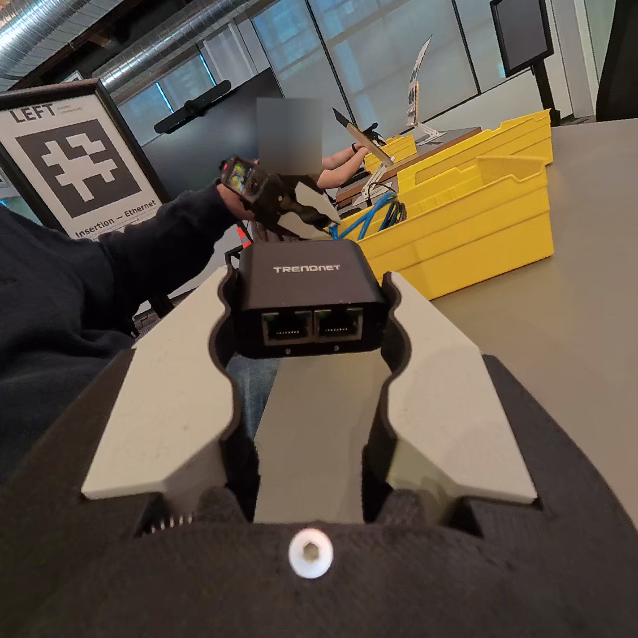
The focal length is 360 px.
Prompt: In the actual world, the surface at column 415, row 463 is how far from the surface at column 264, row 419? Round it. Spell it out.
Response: thirty-two centimetres

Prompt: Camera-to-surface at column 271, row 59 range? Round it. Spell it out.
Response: four hundred forty-nine centimetres

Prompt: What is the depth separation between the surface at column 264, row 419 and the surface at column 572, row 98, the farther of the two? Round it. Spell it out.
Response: three hundred ninety-seven centimetres

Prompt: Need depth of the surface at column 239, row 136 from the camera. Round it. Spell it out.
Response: three hundred fifty-nine centimetres

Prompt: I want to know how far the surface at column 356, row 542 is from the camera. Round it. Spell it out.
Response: five centimetres

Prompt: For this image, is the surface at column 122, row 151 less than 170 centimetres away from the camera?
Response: yes

